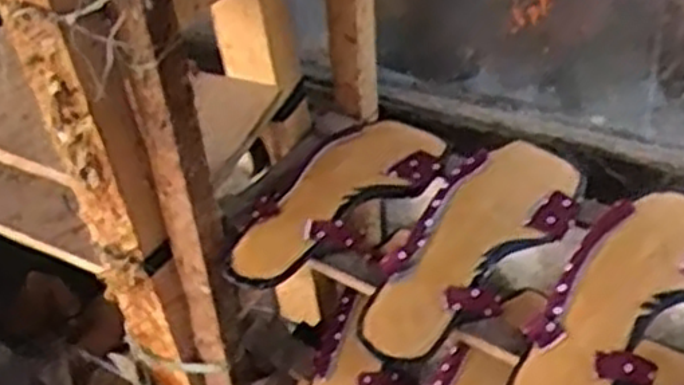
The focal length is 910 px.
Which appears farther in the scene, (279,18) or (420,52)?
(420,52)

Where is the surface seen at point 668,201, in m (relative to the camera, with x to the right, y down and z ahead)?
(0.238, 0.007, 0.664)

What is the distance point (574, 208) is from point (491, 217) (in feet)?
0.217

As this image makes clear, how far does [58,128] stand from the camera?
2.120 feet

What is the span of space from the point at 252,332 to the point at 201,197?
245mm

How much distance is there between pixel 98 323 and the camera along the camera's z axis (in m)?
1.254

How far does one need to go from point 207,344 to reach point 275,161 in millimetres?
175

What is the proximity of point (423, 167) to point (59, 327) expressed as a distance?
0.715 m

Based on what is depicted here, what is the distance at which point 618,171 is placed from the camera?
2.611 feet

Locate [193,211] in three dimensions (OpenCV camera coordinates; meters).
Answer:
(-0.110, 0.014, 0.671)

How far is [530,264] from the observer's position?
90.6cm

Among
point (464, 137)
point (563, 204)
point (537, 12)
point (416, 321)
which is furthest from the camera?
point (464, 137)

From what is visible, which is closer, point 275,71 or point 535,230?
point 535,230

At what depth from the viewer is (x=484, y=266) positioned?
649 mm

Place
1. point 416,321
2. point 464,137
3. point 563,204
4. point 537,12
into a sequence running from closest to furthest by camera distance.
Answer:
point 416,321 < point 563,204 < point 537,12 < point 464,137

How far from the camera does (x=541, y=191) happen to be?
0.701 metres

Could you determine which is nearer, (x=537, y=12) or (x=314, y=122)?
(x=537, y=12)

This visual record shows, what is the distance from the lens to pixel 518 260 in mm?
904

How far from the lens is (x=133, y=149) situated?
2.118 feet

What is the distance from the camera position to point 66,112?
626 mm

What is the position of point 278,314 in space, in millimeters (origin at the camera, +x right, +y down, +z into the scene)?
(-72, 137, 1017)

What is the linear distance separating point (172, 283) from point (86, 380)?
0.509 m

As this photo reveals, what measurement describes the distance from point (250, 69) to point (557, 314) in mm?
347
